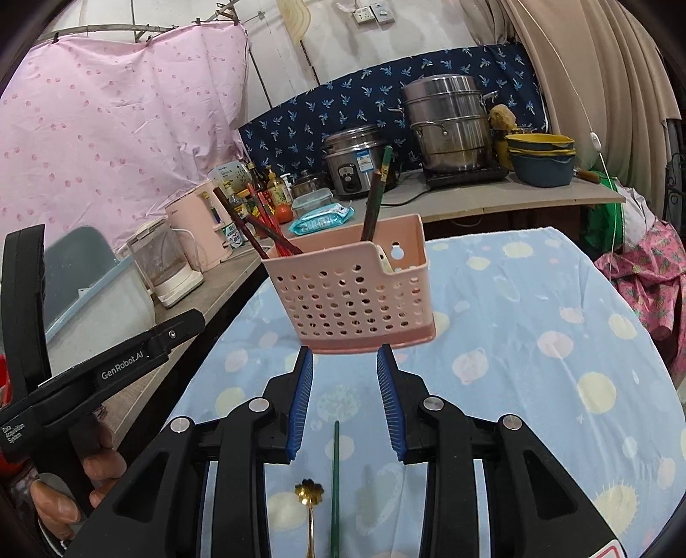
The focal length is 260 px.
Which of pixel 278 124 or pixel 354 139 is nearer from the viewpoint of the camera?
pixel 354 139

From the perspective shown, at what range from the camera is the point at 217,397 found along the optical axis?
0.334 meters

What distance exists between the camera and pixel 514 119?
0.660m

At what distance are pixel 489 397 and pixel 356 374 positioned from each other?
0.156m

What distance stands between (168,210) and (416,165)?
104.3cm

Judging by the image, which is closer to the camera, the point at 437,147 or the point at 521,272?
the point at 521,272

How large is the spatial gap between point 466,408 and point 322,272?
0.209m

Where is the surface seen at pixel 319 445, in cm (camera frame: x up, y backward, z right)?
(-16.2, -24.0, -2.6)

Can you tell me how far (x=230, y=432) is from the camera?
0.205 ft

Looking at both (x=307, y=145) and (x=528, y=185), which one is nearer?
(x=528, y=185)

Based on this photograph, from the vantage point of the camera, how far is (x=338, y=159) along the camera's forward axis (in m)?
0.874

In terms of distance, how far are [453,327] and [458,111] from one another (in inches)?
26.50

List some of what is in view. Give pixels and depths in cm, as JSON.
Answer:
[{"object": "green chopstick", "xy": [335, 481], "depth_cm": 20.2}, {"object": "gold flower-head spoon", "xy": [309, 494], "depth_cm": 18.8}]

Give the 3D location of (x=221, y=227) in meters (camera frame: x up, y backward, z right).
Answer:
(0.182, -0.719, -0.369)

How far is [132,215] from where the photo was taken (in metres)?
0.632

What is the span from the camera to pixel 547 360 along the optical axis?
22.2cm

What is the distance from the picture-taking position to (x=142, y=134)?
61.9cm

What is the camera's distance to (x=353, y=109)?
3.211ft
